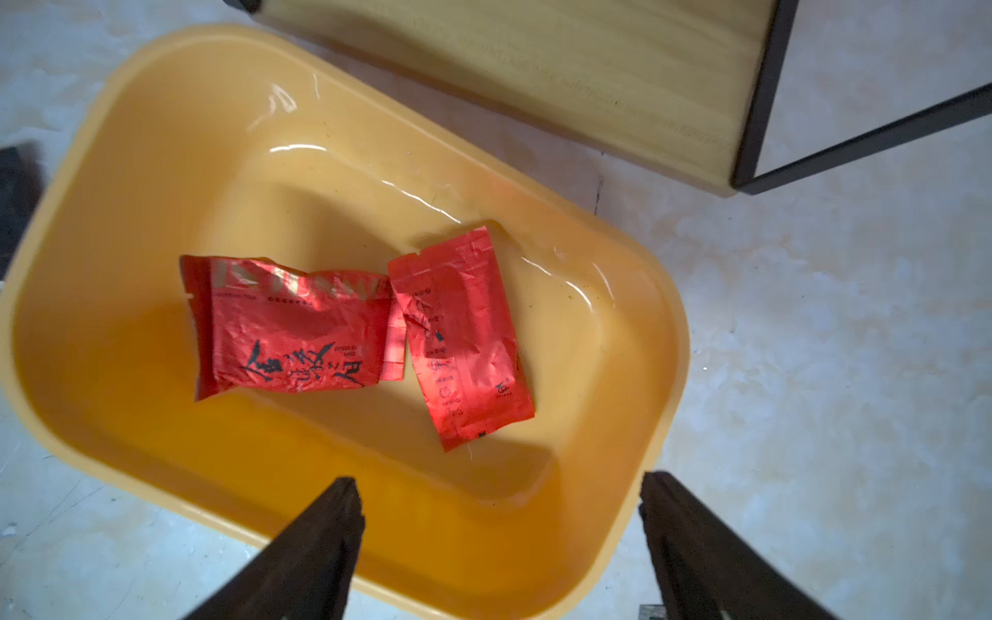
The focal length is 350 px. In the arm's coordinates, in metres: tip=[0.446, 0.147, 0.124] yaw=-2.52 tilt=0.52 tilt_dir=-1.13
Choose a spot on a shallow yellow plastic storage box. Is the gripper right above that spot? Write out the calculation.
Shallow yellow plastic storage box: at (160, 160)
Where the gripper would land: (482, 415)
Offset right in the picture ≈ -0.143 m
Offset up in the picture ≈ 0.111 m
Picture right, in the arm's axes = (cos(yaw), sin(yaw)) = (cos(-2.52), sin(-2.52)) = (-0.813, -0.582)
Picture up, in the arm's axes = (-sin(yaw), cos(yaw)) = (0.582, -0.813)
Move = offset right × picture right + offset up × picture up = -0.143 × (-0.813, -0.582) + 0.111 × (0.582, -0.813) = (0.181, -0.007) m
New position = tip + move = (0.446, 0.147) + (0.181, -0.007) = (0.627, 0.140) m
Distance to move = √(0.181² + (-0.007)²) = 0.181 m
Lined up (within 0.02 m)? 0.181 ≥ 0.02, so no
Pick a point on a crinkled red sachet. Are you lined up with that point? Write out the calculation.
Crinkled red sachet: at (295, 327)
Where the gripper would land: (482, 415)
Offset right in the picture ≈ -0.084 m
Offset up in the picture ≈ 0.044 m
Picture right, in the arm's axes = (cos(yaw), sin(yaw)) = (cos(-2.52), sin(-2.52)) = (-0.813, -0.582)
Picture up, in the arm's axes = (-sin(yaw), cos(yaw)) = (0.582, -0.813)
Move = offset right × picture right + offset up × picture up = -0.084 × (-0.813, -0.582) + 0.044 × (0.582, -0.813) = (0.094, 0.013) m
New position = tip + move = (0.446, 0.147) + (0.094, 0.013) = (0.540, 0.160) m
Distance to move = √(0.094² + 0.013²) = 0.095 m
Lined up (within 0.02 m)? 0.095 ≥ 0.02, so no
